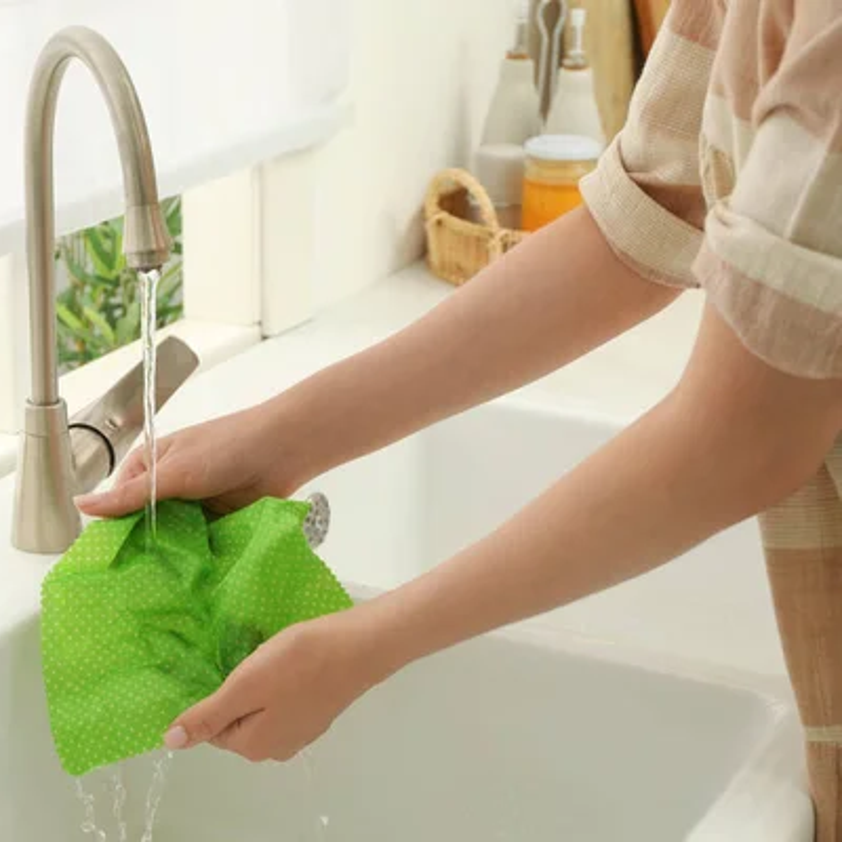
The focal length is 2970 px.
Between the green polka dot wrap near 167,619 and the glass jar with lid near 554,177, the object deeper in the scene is the glass jar with lid.
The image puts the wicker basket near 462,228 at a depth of 2.6 m.
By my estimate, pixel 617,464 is 1.6 m from the camera.
